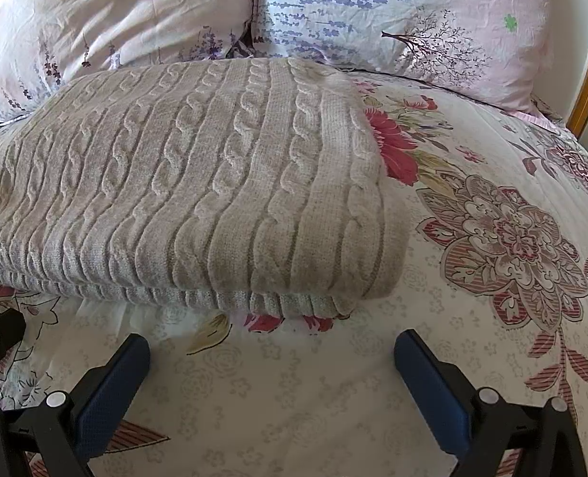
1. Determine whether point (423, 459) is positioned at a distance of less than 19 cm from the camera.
Yes.
